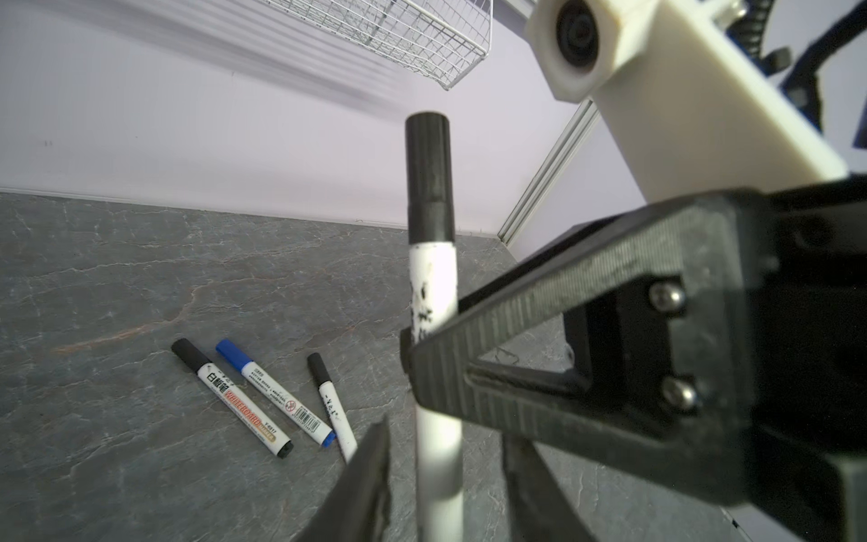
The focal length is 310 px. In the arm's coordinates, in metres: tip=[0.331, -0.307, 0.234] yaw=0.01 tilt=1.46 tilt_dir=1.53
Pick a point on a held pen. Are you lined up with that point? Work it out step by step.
Held pen: pixel (431, 281)
Spot straight below the gripper: (436, 443)
Error right in the picture ~ -0.021 m
Error up in the picture ~ 0.018 m
Picture right, in the arm's axes = (cos(yaw), sin(yaw)) = (cos(0.01), sin(0.01)) = (1.000, 0.010)
Picture up, in the arm's axes = (-sin(yaw), cos(yaw)) = (-0.010, 1.000)
Move = error right * picture right + error up * picture up = -0.021 * (1.000, 0.010) + 0.018 * (-0.010, 1.000) = (-0.021, 0.018) m
New position = tip + move = (0.331, -0.307) + (-0.021, 0.018) = (0.310, -0.289) m
Distance to move = sqrt((-0.021)**2 + 0.018**2) = 0.028 m
Lined up (within 0.02 m)? 0.028 >= 0.02, so no
